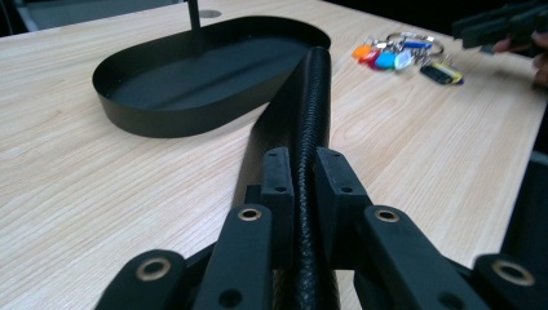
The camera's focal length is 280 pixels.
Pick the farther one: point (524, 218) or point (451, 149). Point (451, 149), I'd say.
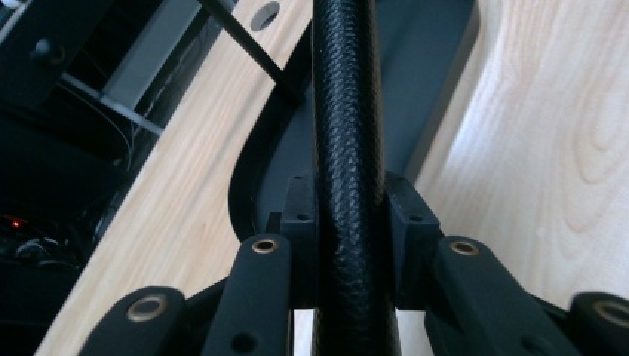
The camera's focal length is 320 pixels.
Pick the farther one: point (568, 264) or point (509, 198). Point (509, 198), I'd say.
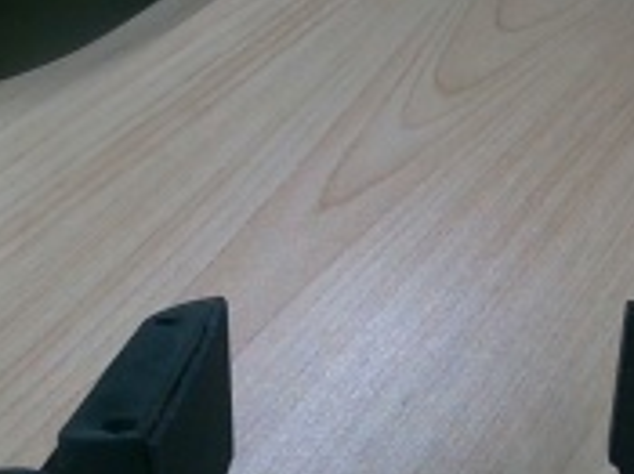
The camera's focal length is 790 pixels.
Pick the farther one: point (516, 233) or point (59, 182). Point (59, 182), I'd say.
